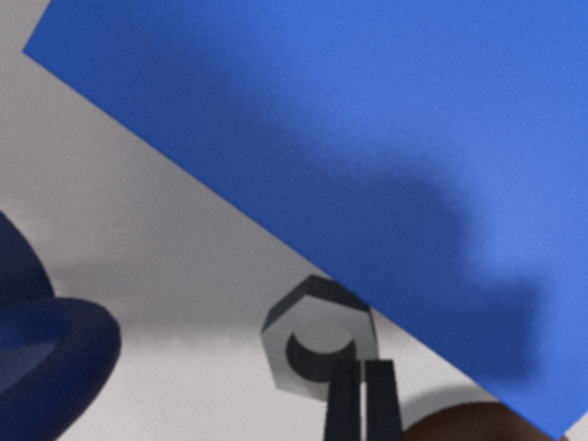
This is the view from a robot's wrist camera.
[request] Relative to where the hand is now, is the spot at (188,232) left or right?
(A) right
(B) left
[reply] (B) left
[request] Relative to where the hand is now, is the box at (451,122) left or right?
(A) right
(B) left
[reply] (A) right
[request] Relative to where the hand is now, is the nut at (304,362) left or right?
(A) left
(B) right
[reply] (A) left
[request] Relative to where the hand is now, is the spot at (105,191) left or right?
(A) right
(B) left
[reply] (B) left
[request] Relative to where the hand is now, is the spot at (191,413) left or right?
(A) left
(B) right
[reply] (A) left
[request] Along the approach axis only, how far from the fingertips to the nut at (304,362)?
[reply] 1.4 centimetres
